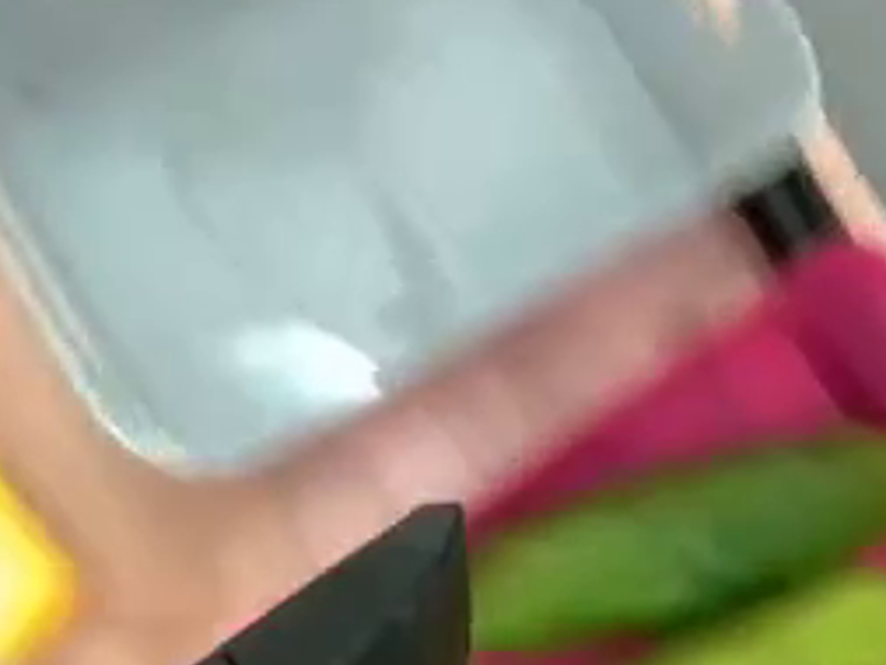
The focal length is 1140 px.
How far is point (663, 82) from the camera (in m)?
0.354
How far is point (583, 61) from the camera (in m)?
0.365
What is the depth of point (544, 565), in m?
0.295
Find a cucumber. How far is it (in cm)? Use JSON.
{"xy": [684, 544], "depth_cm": 30.4}
